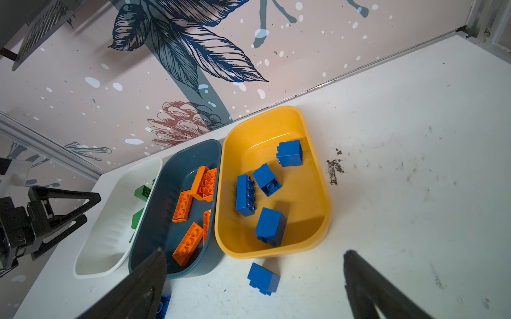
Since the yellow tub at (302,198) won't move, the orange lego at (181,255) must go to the right in the image to meet it.
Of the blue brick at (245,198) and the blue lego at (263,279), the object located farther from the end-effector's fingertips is the blue brick.
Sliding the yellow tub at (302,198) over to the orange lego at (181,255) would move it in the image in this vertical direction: down.
